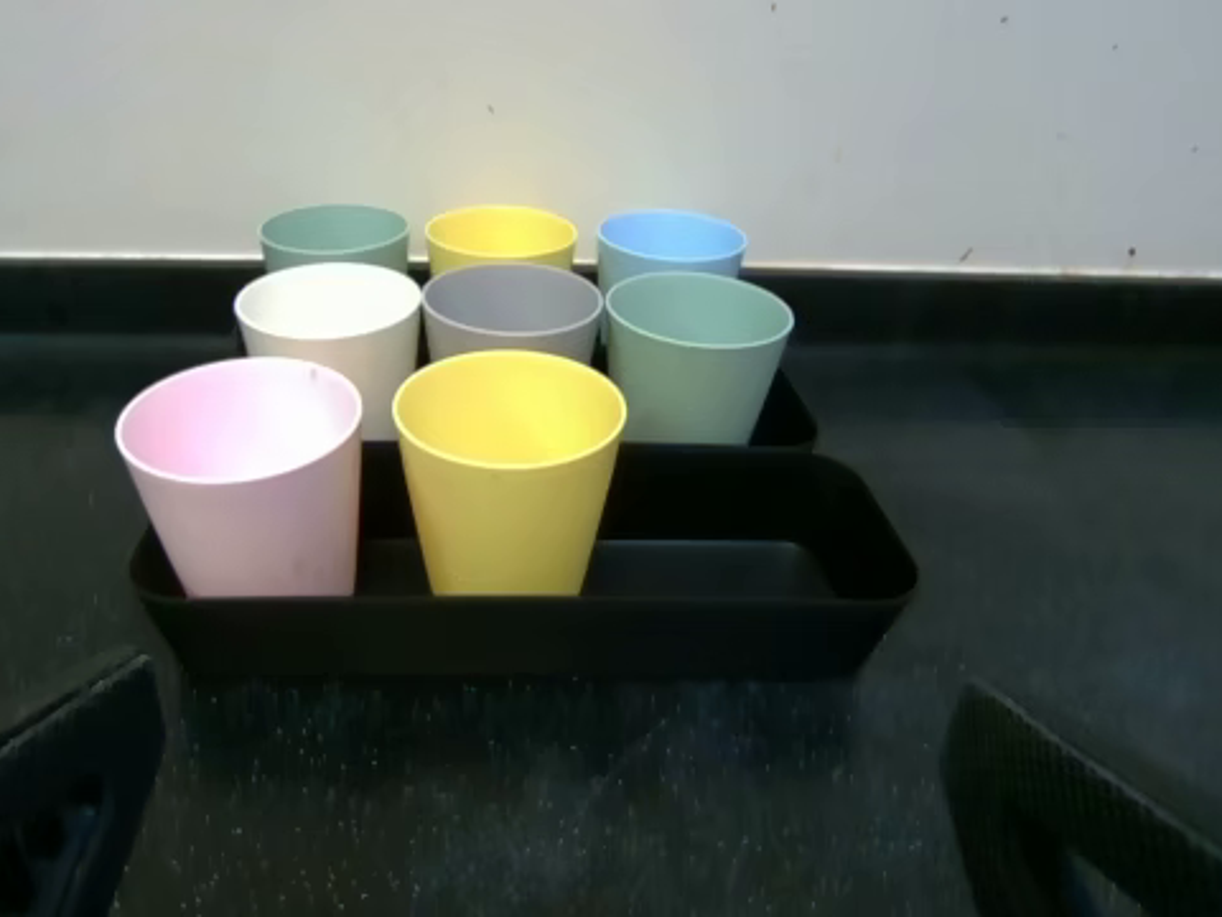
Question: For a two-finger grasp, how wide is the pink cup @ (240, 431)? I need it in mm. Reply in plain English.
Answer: In reality, the pink cup @ (240, 431) is 69 millimeters wide.

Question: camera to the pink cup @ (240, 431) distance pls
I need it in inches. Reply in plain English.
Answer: From the viewpoint of this photo, the pink cup @ (240, 431) is 11.8 inches away.

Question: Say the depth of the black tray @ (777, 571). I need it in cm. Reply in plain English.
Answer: From where the picture was taken, the black tray @ (777, 571) is about 34.5 centimeters away.

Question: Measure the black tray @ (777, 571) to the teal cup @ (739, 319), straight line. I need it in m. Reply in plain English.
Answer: The direct distance between the black tray @ (777, 571) and the teal cup @ (739, 319) works out to 0.121 meters.

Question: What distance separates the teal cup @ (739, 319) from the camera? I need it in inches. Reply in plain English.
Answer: Seen from the camera, the teal cup @ (739, 319) lies at a depth of 15.3 inches.

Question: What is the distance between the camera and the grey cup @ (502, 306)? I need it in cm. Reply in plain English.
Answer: The grey cup @ (502, 306) lies at roughly 38.5 centimeters from the camera.

